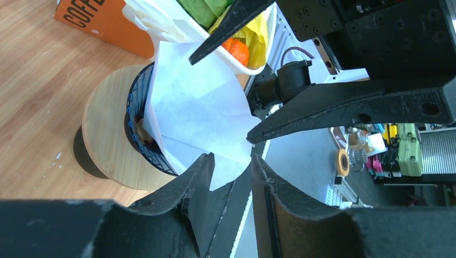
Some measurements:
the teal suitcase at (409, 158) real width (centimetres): 38
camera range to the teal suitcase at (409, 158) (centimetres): 340
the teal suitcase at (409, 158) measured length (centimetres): 55
